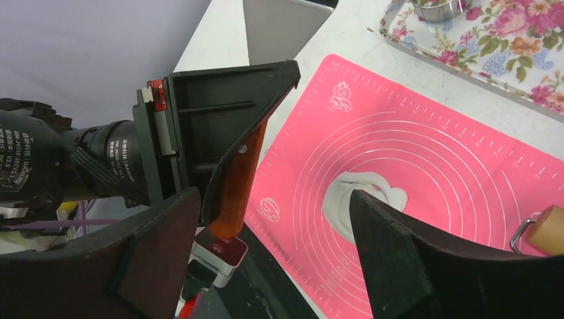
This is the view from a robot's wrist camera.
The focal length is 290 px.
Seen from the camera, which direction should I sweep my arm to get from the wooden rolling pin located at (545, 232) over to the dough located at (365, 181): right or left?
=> Left
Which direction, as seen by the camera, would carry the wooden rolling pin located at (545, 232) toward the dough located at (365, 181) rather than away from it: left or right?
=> Left
